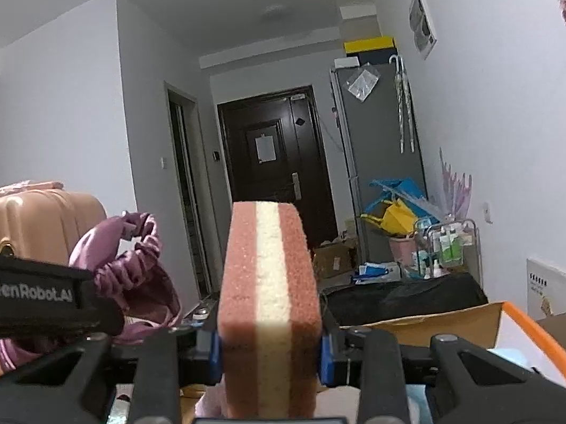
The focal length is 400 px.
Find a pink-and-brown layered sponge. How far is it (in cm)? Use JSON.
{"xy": [268, 322], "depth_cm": 10.4}
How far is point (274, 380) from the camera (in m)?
0.109
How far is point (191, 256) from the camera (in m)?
3.507
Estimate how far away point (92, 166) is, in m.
2.654
